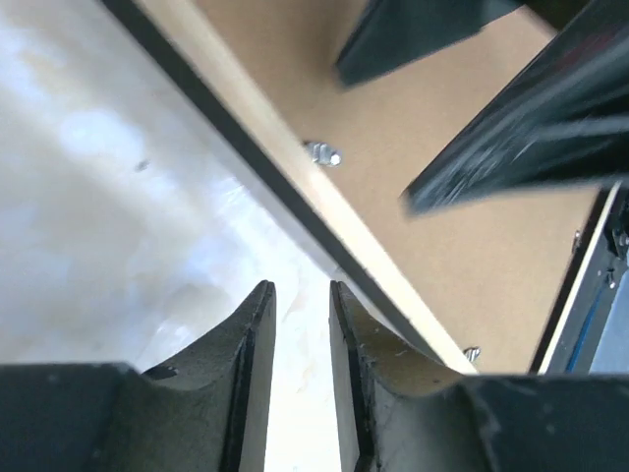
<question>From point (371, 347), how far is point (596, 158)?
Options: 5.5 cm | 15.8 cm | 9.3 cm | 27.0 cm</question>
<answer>9.3 cm</answer>
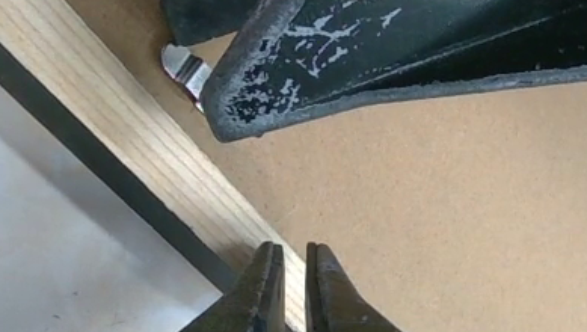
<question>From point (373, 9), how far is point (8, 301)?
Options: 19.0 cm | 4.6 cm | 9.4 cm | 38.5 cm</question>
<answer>9.4 cm</answer>
